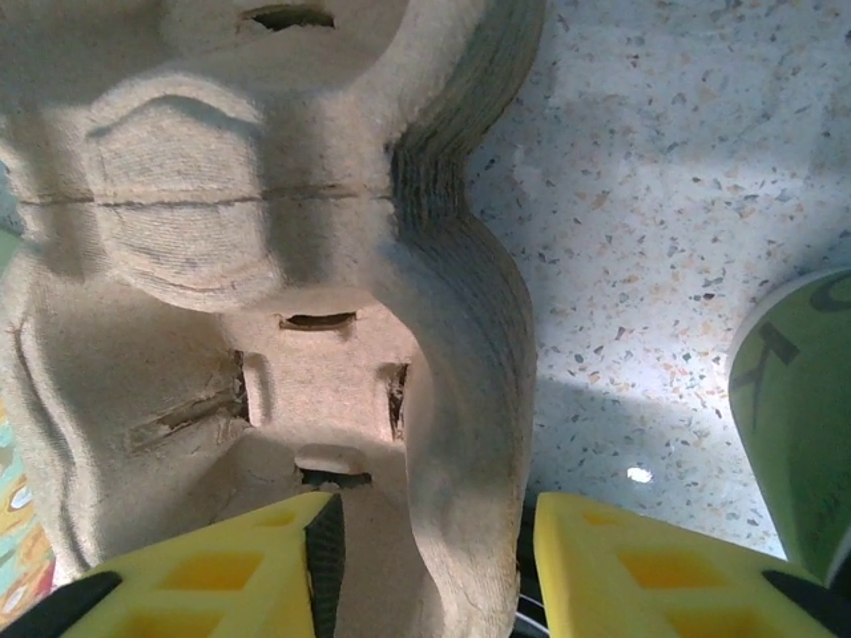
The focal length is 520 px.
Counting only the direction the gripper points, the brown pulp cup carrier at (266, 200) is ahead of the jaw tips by 0.012m.
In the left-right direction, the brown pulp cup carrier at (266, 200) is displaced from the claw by 0.026m left.
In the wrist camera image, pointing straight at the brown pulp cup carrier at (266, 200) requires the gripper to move up.
